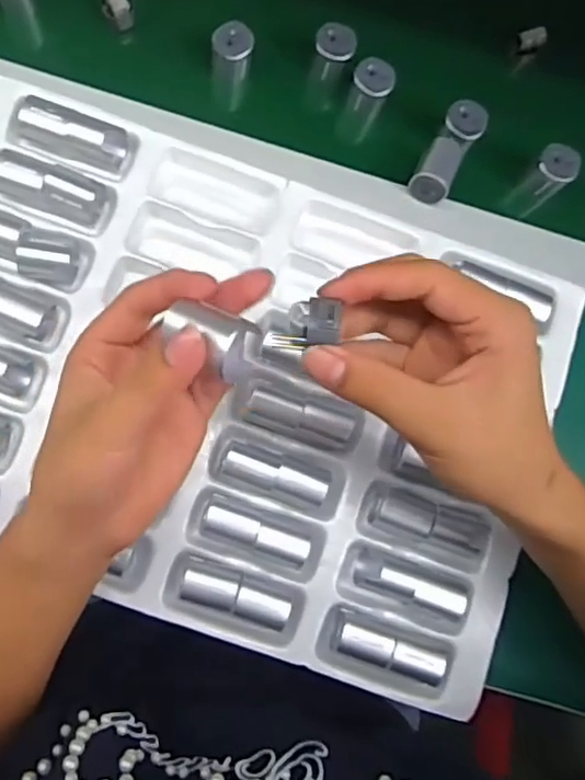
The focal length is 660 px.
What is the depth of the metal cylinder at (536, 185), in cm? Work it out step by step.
Edges: (572, 147), (515, 218)
Real size ≈ 7.1 cm
Size in pixels = √((572 − 515)² + (218 − 147)²) = 91 px
Distance = focal length × real size / size in pixels = 660 × 7.1 / 91 = 51.5 cm
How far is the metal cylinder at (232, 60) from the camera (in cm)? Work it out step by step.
Edges: (233, 20), (232, 111)
Real size ≈ 7.2 cm
Size in pixels = √((233 − 232)² + (111 − 20)²) = 91 px
Distance = focal length × real size / size in pixels = 660 × 7.2 / 91 = 52.2 cm
